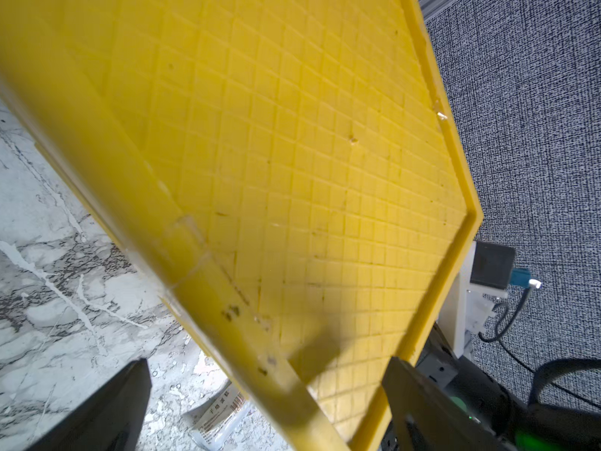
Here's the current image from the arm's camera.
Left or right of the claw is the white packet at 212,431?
Left
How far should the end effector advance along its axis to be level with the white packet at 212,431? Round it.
Around 9 centimeters
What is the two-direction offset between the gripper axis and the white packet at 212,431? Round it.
Left by 6 centimeters, down by 21 centimeters
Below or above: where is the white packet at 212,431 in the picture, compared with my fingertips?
Below
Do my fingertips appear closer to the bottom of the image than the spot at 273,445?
No
